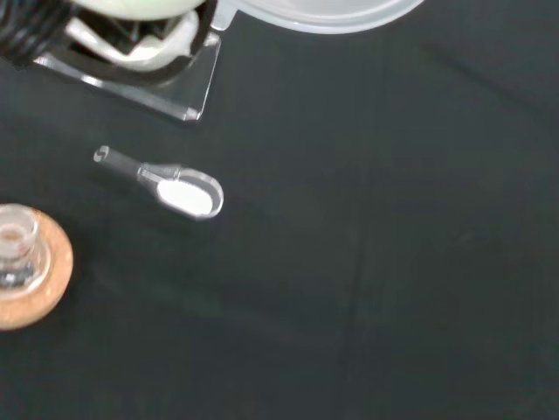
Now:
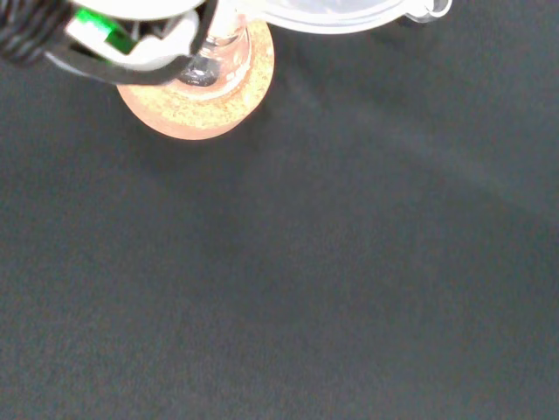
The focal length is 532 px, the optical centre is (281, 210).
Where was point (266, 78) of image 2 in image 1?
[66, 276]
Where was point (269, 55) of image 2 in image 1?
[68, 259]
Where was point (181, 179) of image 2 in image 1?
out of view
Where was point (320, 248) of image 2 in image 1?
[124, 406]
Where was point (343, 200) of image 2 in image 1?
[144, 363]
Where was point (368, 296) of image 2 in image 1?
out of view
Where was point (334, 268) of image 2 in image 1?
out of view
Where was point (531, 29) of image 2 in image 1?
[292, 214]
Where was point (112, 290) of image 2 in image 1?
out of view
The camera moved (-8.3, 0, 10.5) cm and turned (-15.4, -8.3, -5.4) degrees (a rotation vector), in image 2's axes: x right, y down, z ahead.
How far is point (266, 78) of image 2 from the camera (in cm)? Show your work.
Match in image 1: (66, 276)
Lens distortion: small
Corrected for the turn = (66, 276) rotated by (15.4, 8.3, 5.4) degrees = (152, 116)
Disparity in x = 152 - 266 = -114 px
Pixels from centre = 152 - 281 = -129 px
Depth = (focal length * move right - pixels from centre * move ahead) / disparity = (532 * (-8.3) - (-129) * 10.5) / (-114) = (-4415.6 - (-1354.5)) / (-114) = -3061.1 / (-114) = 26.9 cm
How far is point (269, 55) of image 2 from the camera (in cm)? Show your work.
Match in image 1: (68, 259)
Lens distortion: small
Corrected for the turn = (68, 259) rotated by (15.4, 8.3, 5.4) degrees = (154, 100)
Disparity in x = 154 - 269 = -115 px
Pixels from centre = 154 - 281 = -127 px
Depth = (focal length * move right - pixels from centre * move ahead) / disparity = (532 * (-8.3) - (-127) * 10.5) / (-115) = (-4415.6 - (-1333.5)) / (-115) = -3082.1 / (-115) = 26.8 cm
